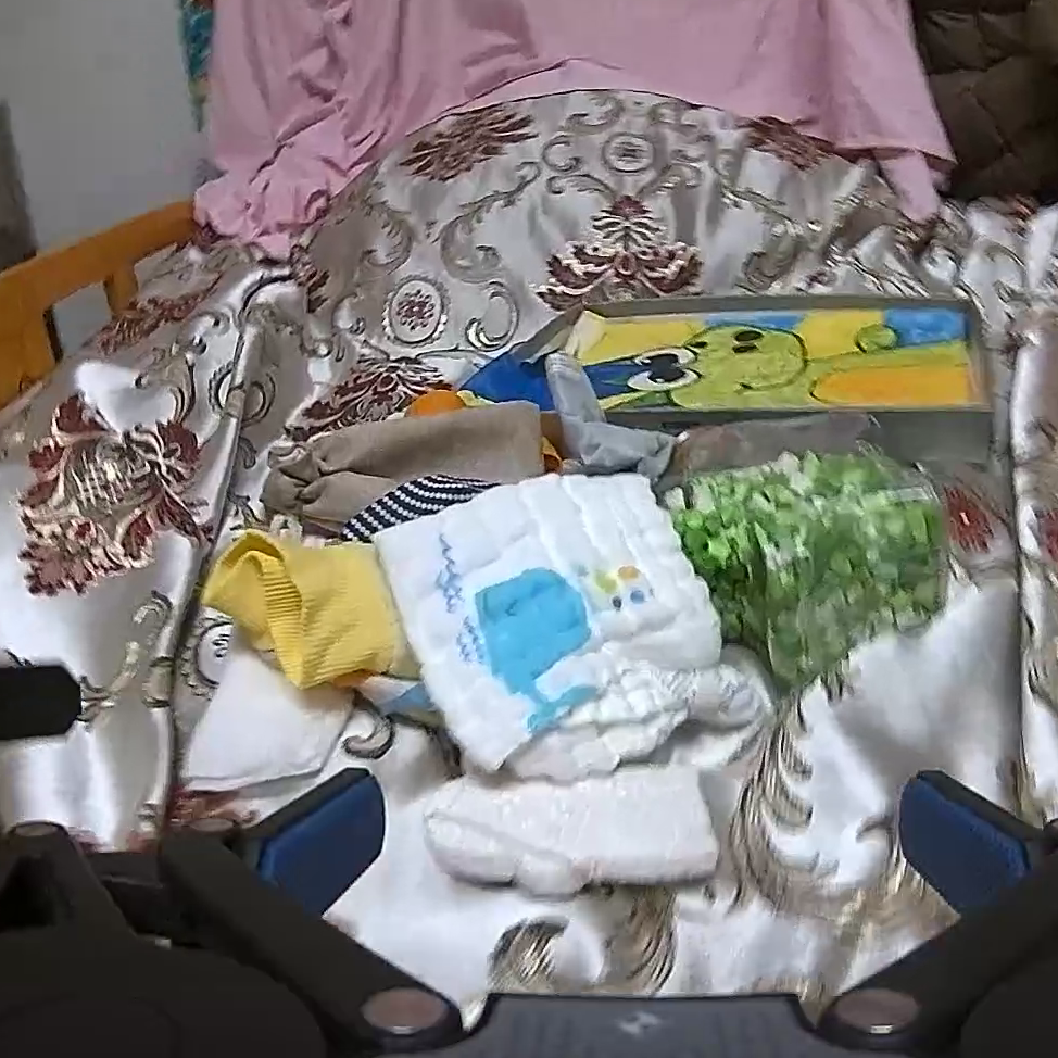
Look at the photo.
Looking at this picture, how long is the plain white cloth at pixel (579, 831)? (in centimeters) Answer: about 9.5cm
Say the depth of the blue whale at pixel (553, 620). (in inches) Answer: about 11.3in
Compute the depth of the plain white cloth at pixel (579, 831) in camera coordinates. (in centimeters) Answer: about 24.9cm
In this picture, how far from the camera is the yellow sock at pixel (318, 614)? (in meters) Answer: about 0.272m
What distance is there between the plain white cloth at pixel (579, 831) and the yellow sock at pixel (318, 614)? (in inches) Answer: about 4.7in
